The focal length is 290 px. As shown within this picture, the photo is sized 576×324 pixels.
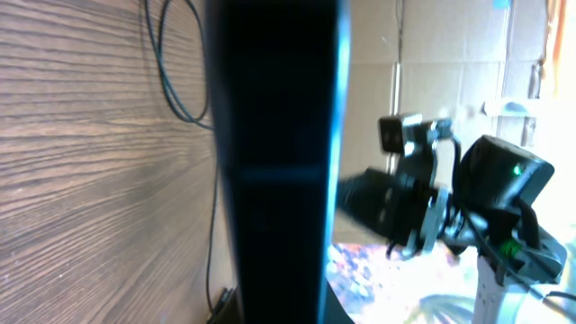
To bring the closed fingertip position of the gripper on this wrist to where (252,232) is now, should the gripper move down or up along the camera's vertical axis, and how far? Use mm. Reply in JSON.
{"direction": "up", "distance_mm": 21}

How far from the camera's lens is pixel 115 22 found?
0.916 feet

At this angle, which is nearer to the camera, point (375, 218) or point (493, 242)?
point (375, 218)

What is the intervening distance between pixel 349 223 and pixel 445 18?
71.0 centimetres

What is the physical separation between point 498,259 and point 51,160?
0.435 meters

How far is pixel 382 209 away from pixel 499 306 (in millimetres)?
234

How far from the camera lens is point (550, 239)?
0.314m

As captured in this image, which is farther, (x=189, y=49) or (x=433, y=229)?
(x=189, y=49)

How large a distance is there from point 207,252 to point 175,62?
32.6 cm

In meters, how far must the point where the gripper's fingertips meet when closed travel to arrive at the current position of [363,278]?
1.032

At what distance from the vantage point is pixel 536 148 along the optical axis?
0.906 meters

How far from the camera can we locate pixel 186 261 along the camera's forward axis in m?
0.445

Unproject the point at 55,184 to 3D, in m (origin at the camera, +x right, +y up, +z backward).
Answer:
(-0.176, -0.016, -0.218)

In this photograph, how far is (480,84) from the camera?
899 mm

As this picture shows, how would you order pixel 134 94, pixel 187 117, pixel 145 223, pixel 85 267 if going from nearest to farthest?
pixel 85 267
pixel 134 94
pixel 145 223
pixel 187 117

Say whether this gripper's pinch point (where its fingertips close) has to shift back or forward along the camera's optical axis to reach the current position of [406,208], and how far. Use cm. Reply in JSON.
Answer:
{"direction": "forward", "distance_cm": 18.1}

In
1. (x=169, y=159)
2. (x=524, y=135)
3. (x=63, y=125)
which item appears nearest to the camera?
(x=63, y=125)

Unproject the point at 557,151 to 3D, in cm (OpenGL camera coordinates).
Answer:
(83.9, 3.4, -90.2)

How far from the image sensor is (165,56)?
1.220ft

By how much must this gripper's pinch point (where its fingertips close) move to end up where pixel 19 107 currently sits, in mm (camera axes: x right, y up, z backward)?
(-176, 70, -95)

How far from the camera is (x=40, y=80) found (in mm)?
205

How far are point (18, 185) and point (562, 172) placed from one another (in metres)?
1.266

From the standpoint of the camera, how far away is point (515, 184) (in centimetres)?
28.6

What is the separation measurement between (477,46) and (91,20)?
100.8cm

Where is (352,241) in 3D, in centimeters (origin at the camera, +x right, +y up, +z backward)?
(22.0, -27.3, -101.0)

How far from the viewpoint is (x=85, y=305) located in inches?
9.77

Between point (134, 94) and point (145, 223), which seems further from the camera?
point (145, 223)
